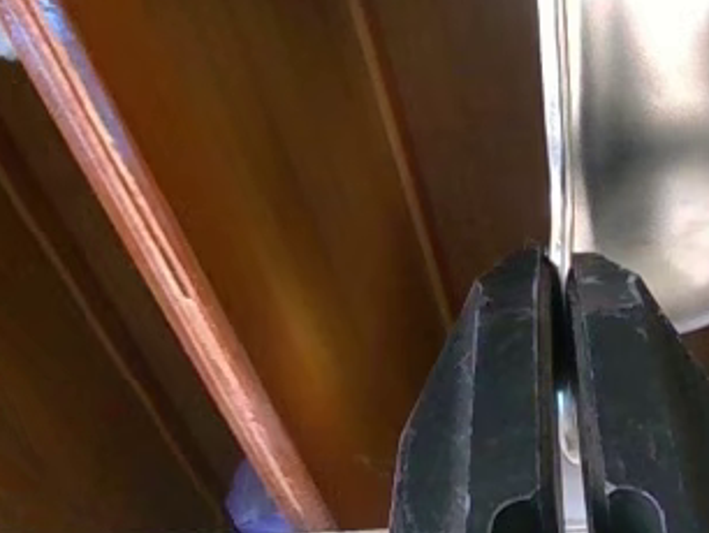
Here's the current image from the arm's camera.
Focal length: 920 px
**Question:** Camera distance of the spot at pixel x=531, y=316?
**Answer:** That's 9.3 cm.

**Question:** what's the real distance the spot at pixel x=464, y=441 to the spot at pixel x=531, y=316
**Answer:** Best guess: 2.0 cm.

**Question:** Is the camera closer to the spot at pixel x=174, y=193 than to the spot at pixel x=515, y=395?
**Answer:** Nope

**Question:** distance camera the spot at pixel x=455, y=371
**Answer:** I'd say 8.7 cm.

**Question:** At what distance from the camera does the spot at pixel x=188, y=218 appear?
**Answer:** The depth is 18.0 cm.

**Question:** Is the spot at pixel x=617, y=508 in excess of 3.5 cm from the lens?
**Answer:** Yep

